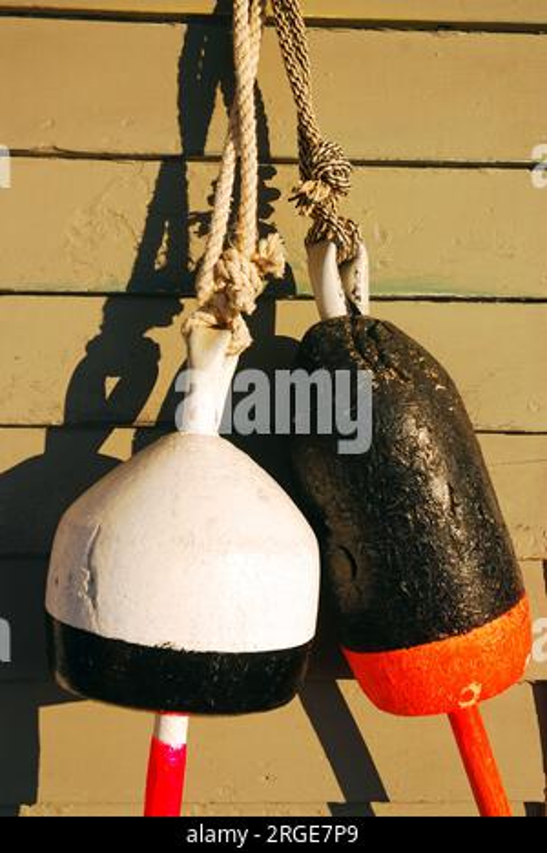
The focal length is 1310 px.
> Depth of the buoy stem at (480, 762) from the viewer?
Its depth is about 0.937 meters.
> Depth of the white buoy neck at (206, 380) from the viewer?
Its depth is about 0.923 meters.
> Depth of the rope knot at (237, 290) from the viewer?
Its depth is about 0.910 meters.
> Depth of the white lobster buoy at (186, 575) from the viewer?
Its depth is about 0.850 meters.
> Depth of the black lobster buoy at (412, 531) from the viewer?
Its depth is about 0.908 meters.
